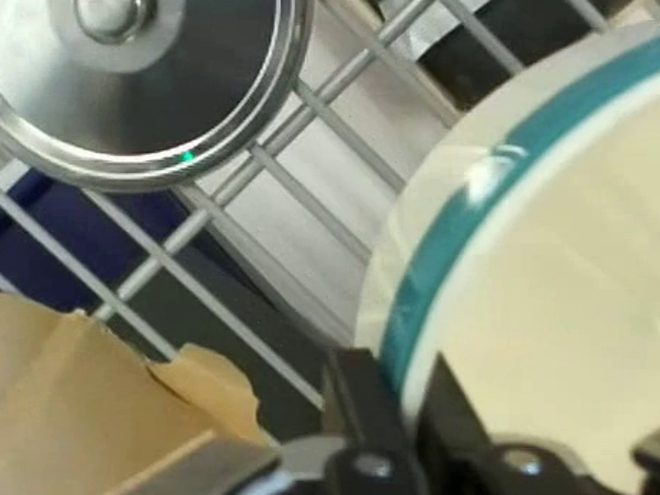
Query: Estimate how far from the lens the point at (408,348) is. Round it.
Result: Seen from the camera, the point at (408,348) lies at a depth of 6 in.
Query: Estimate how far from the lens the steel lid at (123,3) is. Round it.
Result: Seen from the camera, the steel lid at (123,3) lies at a depth of 10 in.
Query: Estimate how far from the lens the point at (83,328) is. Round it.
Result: Seen from the camera, the point at (83,328) lies at a depth of 12 in.
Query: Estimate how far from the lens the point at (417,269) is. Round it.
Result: Seen from the camera, the point at (417,269) lies at a depth of 7 in.
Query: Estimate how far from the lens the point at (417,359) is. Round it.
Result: Seen from the camera, the point at (417,359) lies at a depth of 6 in.
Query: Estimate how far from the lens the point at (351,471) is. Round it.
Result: Seen from the camera, the point at (351,471) lies at a depth of 5 in.
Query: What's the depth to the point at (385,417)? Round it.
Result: In camera coordinates, the point at (385,417) has a depth of 6 in.
